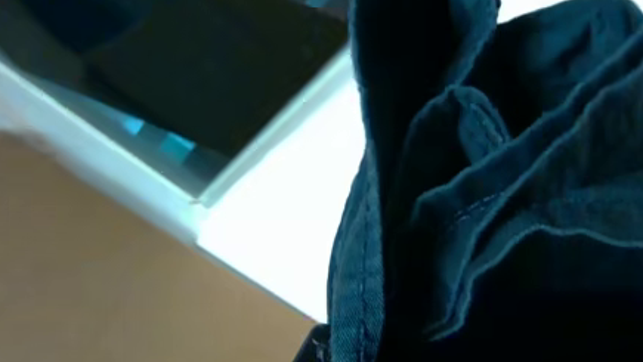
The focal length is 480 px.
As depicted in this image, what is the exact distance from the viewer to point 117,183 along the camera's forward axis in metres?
0.492

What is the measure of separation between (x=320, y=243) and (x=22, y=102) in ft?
0.991

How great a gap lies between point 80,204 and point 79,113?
0.091 metres

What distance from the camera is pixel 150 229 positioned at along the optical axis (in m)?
0.508

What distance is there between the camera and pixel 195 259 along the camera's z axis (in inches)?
20.48

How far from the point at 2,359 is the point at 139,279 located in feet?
0.402

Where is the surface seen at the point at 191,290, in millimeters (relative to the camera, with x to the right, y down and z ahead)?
(-133, 113, 505)

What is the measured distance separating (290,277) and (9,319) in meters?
0.249

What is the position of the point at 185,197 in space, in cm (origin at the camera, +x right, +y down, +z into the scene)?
(-13.4, 1.6, 48.9)

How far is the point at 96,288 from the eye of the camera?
1.509 ft

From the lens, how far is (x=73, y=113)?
45.5cm

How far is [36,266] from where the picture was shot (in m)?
0.441

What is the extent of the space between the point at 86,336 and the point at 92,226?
10.2 cm

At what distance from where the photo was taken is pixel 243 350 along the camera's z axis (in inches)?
19.98

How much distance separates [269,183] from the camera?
433 millimetres

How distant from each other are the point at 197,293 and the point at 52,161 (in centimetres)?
19.1

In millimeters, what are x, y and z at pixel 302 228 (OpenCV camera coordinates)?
(-17, 44, 452)

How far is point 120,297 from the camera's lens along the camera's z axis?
468 millimetres
